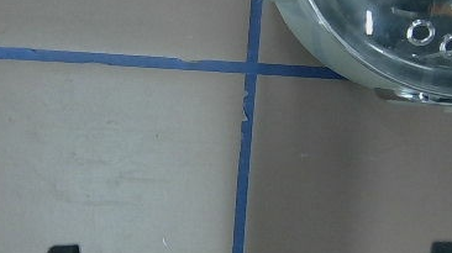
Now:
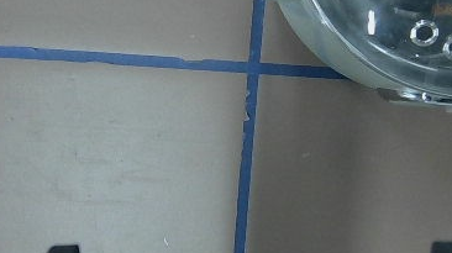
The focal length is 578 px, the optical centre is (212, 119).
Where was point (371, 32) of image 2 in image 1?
[368, 32]
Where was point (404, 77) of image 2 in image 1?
[401, 76]
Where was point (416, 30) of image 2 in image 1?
[412, 29]
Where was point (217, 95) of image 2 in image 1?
[216, 96]
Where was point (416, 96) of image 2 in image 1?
[414, 96]
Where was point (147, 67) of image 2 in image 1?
[145, 67]
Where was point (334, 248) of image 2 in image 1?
[332, 248]
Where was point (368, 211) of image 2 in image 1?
[367, 211]
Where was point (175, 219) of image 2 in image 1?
[174, 219]
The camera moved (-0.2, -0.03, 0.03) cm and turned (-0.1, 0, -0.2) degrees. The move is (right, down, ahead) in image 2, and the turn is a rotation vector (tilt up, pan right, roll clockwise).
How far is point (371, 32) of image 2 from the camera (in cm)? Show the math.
Same point in image 1: (368, 32)
Lens distortion: small
Without the rotation = (368, 32) rotated by (0.1, 0, 0.2) degrees = (368, 32)
Parallax in x = 368 − 371 = -3 px, too small to triangulate
Estimated depth ≈ 37.1 cm
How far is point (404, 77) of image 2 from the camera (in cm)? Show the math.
Same point in image 1: (401, 76)
Lens distortion: small
Without the rotation = (401, 76) rotated by (0.1, 0, 0.2) degrees = (401, 76)
Parallax in x = 401 − 404 = -3 px, too small to triangulate
Estimated depth ≈ 36.0 cm
